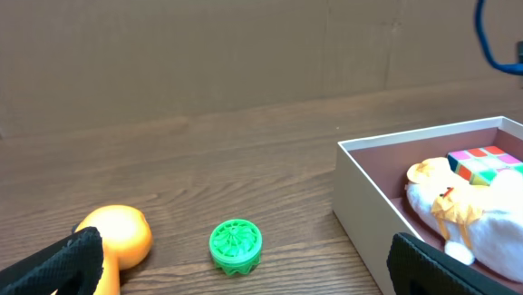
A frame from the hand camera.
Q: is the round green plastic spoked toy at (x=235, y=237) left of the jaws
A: yes
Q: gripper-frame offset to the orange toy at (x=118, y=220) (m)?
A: left by 0.120 m, then down by 0.118 m, then forward by 0.142 m
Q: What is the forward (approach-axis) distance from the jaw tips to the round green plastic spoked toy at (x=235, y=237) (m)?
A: 0.145 m
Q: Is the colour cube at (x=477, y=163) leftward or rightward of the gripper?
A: right
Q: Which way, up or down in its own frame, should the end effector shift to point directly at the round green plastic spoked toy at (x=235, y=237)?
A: down
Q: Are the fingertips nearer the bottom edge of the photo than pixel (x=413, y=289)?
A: no
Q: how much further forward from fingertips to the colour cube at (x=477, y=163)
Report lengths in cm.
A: 18.8 cm
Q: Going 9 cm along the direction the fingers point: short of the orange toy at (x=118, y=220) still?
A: yes
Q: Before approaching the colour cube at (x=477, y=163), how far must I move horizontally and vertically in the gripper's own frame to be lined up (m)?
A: right by 0.238 m, then down by 0.084 m
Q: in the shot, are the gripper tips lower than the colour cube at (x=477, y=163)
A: yes
